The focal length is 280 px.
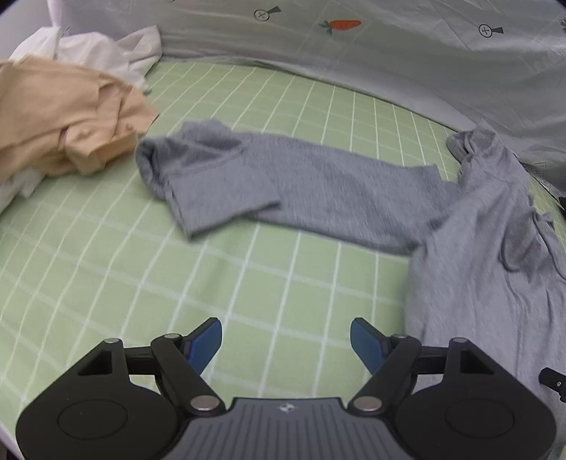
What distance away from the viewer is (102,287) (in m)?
0.194

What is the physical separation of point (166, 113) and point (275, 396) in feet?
1.232

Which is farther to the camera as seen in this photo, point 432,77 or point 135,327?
point 432,77

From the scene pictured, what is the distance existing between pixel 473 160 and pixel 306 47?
35.2cm

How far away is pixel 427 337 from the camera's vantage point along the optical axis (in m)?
0.177

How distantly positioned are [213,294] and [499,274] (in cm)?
31.3

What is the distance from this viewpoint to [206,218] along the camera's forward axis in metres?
0.236

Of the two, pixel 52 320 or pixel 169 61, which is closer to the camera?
pixel 52 320

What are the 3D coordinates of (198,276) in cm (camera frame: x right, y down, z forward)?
(-6.9, 3.7, 21.4)

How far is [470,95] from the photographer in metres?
0.414

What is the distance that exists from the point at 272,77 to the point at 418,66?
0.276m

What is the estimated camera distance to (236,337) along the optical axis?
191 mm

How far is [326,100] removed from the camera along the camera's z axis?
42.0 centimetres

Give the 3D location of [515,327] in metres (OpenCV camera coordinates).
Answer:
(0.257, 0.099, 0.208)

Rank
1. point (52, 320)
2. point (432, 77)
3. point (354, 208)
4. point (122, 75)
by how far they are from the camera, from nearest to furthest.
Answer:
1. point (52, 320)
2. point (354, 208)
3. point (122, 75)
4. point (432, 77)

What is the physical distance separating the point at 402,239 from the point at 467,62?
41.2cm

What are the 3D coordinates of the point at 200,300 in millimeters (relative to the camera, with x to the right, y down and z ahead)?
(-64, 54, 203)

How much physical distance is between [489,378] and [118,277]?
0.249 metres

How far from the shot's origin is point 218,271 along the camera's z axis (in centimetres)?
22.0

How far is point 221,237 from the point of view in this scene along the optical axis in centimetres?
23.9

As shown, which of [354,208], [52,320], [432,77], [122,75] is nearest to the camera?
[52,320]

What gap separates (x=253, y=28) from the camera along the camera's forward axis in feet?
1.367
